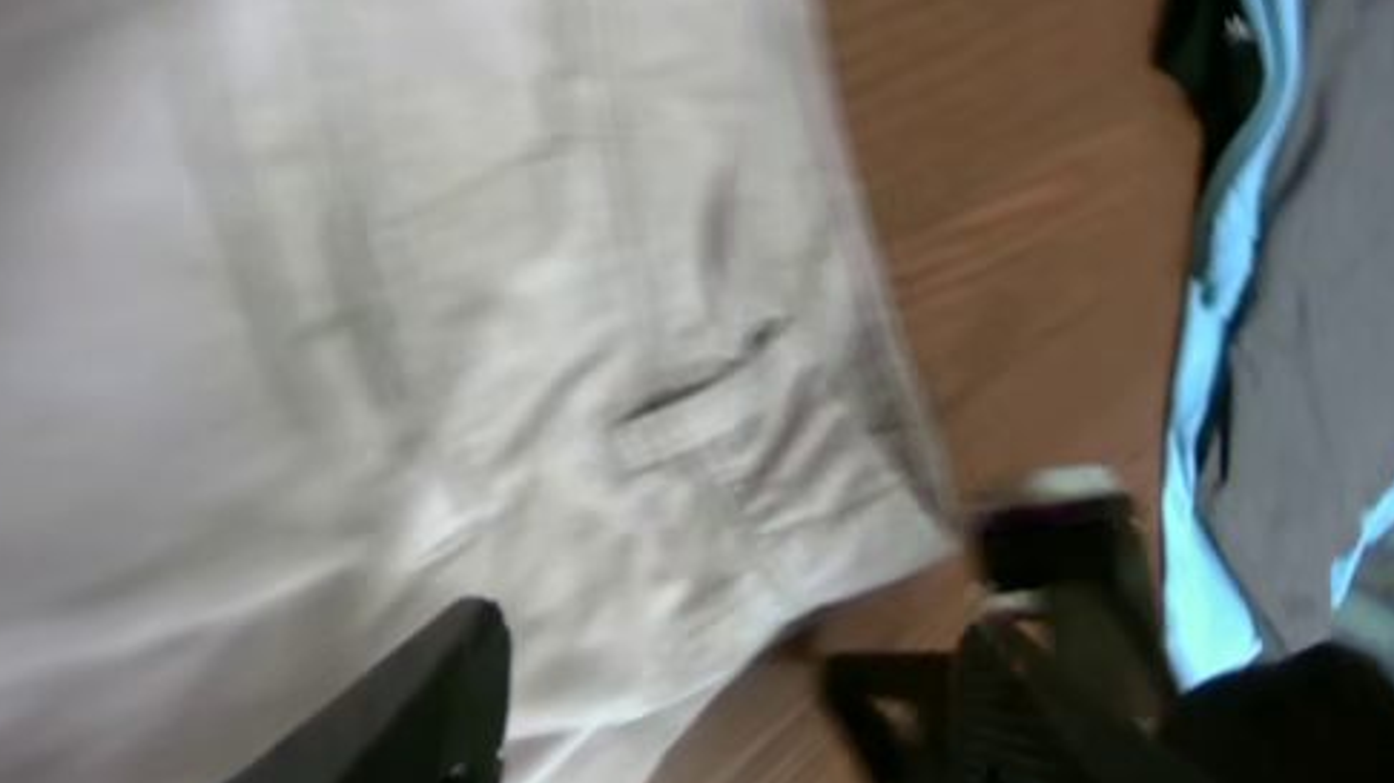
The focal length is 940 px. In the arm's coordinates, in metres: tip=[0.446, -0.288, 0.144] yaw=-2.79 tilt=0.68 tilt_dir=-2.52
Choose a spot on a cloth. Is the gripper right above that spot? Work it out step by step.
Cloth: pixel (354, 316)
Where the gripper would land: (322, 313)
Error right in the image ≈ 0.007 m
Error up in the image ≈ -0.001 m
Image right, in the arm's axes = (cos(yaw), sin(yaw)) = (cos(-2.79), sin(-2.79)) = (-0.939, -0.344)
Image up, in the arm's axes = (-sin(yaw), cos(yaw)) = (0.344, -0.939)
Move = error right · image right + error up · image up = 0.007 · (-0.939, -0.344) + (-0.001) · (0.344, -0.939) = (-0.007, -0.001) m
New position = tip + move = (0.446, -0.288) + (-0.007, -0.001) = (0.439, -0.289) m
Distance to move = √((-0.007)² + (-0.001)²) = 0.007 m
Lined up (within 0.02 m)? 0.007 < 0.02, so yes
